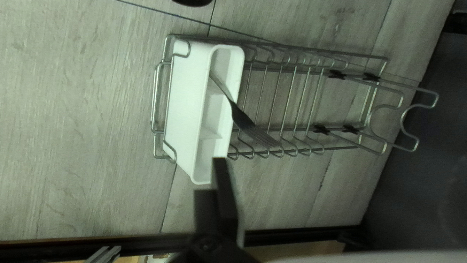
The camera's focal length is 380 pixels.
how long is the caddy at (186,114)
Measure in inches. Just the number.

5.9

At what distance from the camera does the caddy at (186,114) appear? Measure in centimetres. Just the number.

42.9

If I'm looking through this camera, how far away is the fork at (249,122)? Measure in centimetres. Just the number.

40.4

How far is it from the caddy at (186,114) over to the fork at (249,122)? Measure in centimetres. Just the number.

7.3

